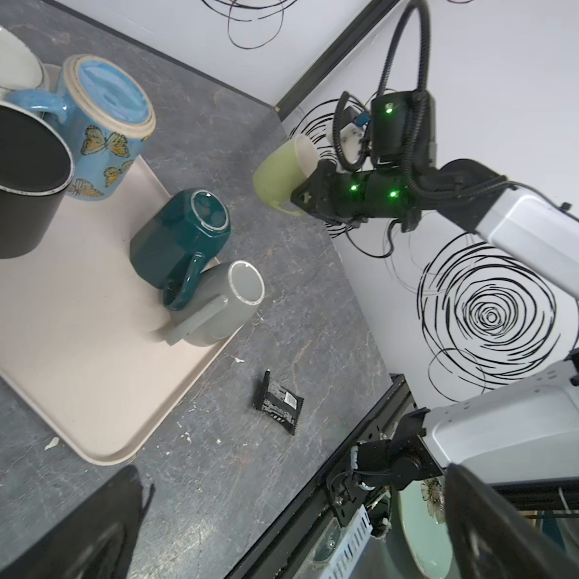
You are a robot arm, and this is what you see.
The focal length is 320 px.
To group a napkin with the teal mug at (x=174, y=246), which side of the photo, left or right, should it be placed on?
Left
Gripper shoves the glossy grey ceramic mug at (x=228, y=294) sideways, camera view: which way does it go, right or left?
Left
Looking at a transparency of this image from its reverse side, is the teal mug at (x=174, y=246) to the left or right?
Right
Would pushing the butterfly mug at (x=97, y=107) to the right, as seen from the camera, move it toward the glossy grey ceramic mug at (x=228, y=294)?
Yes
